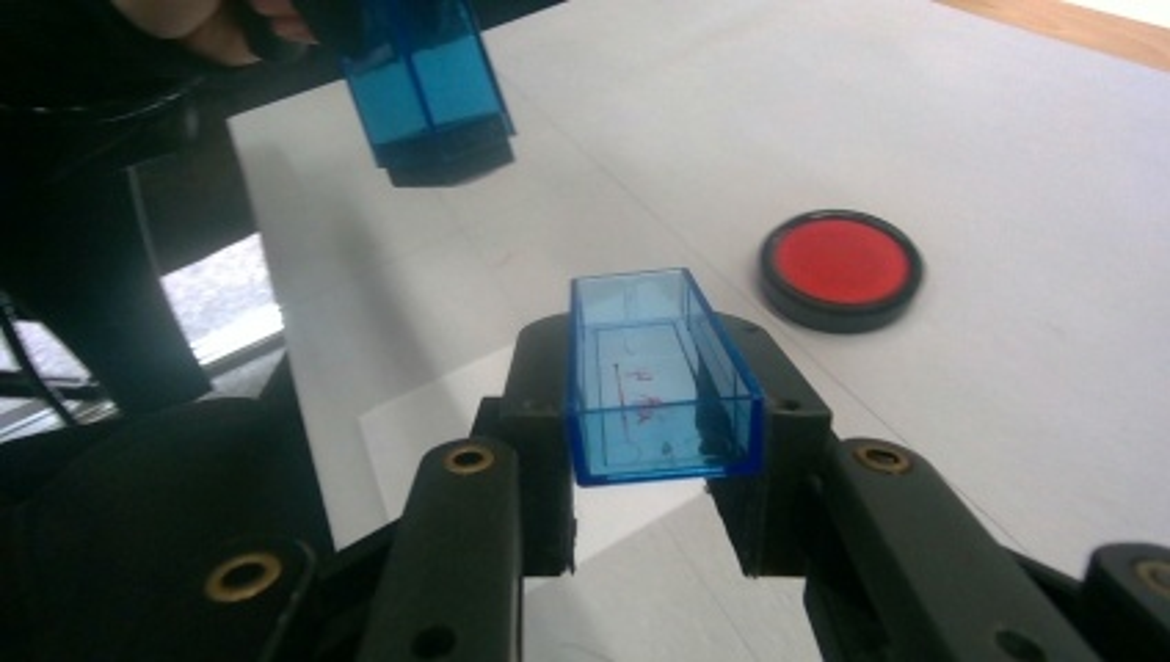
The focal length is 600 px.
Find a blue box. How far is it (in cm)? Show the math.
Location: (663, 406)
Opposite edges: (569, 381), (745, 369)
Apparent size = sqrt((745 - 569)**2 + (381 - 369)**2) = 176 px
Physical size ~ 2.4 cm
Depth = focal length * physical size / apparent size = 600 * 2.4 / 176 = 8.2 cm
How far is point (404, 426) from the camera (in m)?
0.26
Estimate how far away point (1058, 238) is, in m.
0.27
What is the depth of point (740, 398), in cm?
7.5
